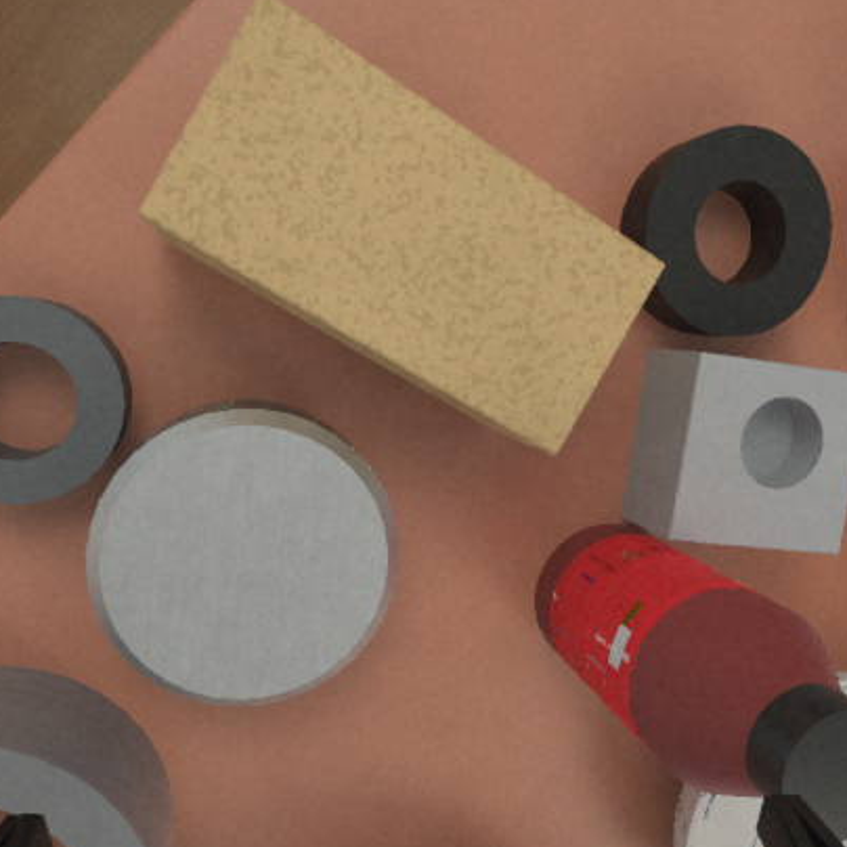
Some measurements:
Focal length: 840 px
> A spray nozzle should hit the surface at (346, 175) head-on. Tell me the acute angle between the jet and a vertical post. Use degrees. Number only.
0
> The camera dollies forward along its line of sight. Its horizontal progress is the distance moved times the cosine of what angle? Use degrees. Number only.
76
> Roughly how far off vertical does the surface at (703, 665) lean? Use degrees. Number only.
28
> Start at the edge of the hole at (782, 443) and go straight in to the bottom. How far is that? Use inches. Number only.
0.6
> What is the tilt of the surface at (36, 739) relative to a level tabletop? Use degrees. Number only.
90
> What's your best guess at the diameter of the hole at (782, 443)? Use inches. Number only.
1.1
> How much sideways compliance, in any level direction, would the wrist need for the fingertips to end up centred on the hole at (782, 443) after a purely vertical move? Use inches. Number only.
5.9
